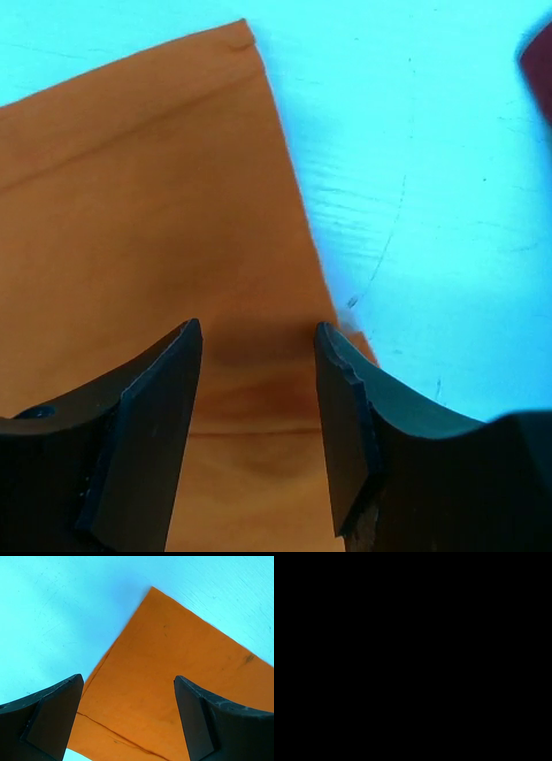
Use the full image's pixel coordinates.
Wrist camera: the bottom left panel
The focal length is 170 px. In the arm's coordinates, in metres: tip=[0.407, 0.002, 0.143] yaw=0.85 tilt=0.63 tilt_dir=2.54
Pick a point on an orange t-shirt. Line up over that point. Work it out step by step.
Orange t-shirt: at (171, 671)
Spot straight below the gripper: (137, 650)
Gap right in the picture ≈ 0.056 m
Gap up in the picture ≈ -0.036 m
Picture right, in the arm's axes = (cos(yaw), sin(yaw)) = (cos(0.85), sin(0.85)) = (0.660, 0.751)
Picture up, in the arm's axes = (-sin(yaw), cos(yaw)) = (-0.751, 0.660)
Move = gap right · picture right + gap up · picture up = 0.056 · (0.660, 0.751) + (-0.036) · (-0.751, 0.660) = (0.064, 0.018) m
Goal = tip + move = (0.407, 0.002) + (0.064, 0.018) = (0.471, 0.020) m
Length of the move = √(0.064² + 0.018²) = 0.066 m
Lined up before moving (within 0.02 m)? 0.066 ≥ 0.02, so no
